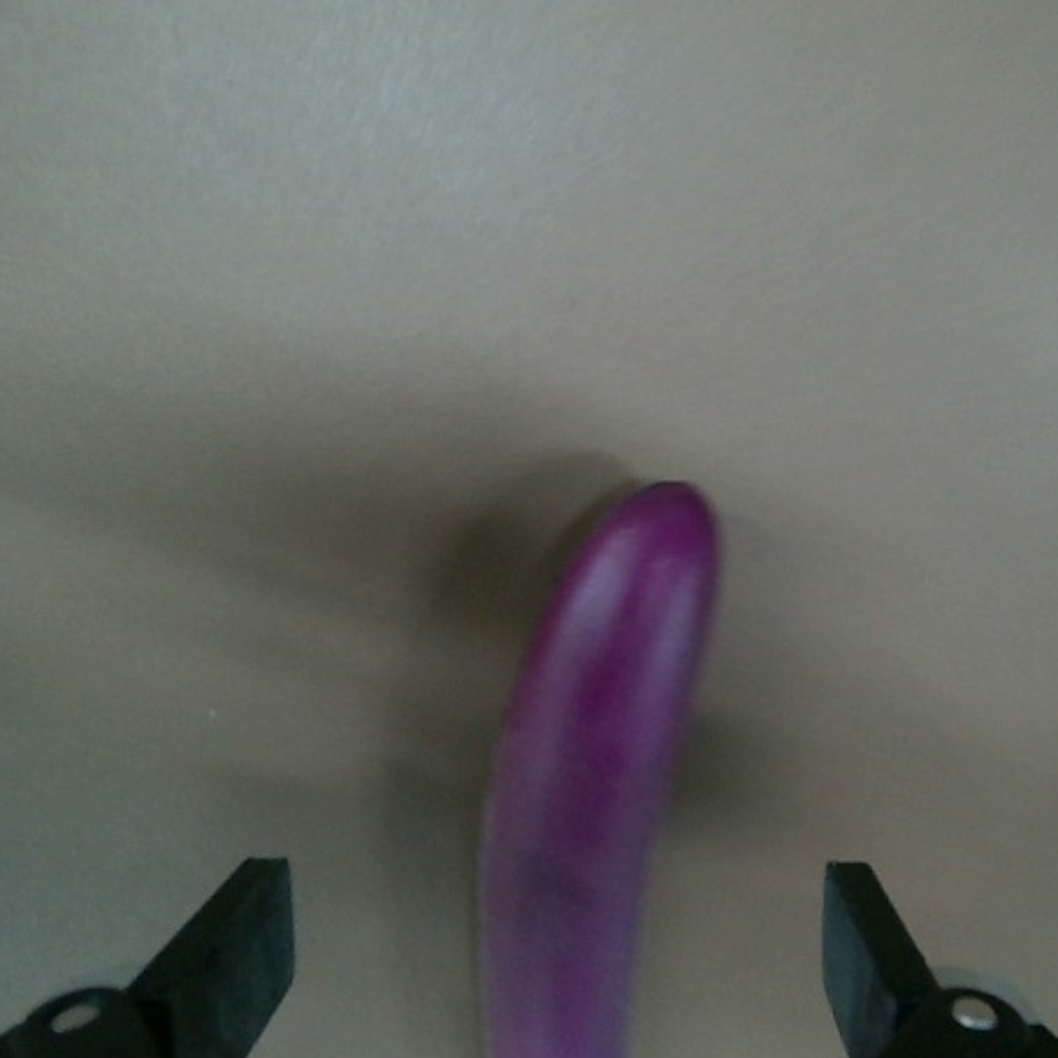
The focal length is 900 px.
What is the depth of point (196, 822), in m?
0.207
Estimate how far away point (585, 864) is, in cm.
19.4
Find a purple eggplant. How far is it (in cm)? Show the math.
Position in the image: (602, 699)
Opposite edges: (497, 767), (665, 800)
Span in the image = sqrt((665 - 497)**2 + (800 - 767)**2) = 171 px
Real span ~ 3.8 cm
Distance from the camera = focal length * real span / span in the image = 900 * 3.8 / 171 = 20.0 cm
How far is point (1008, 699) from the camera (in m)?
0.242
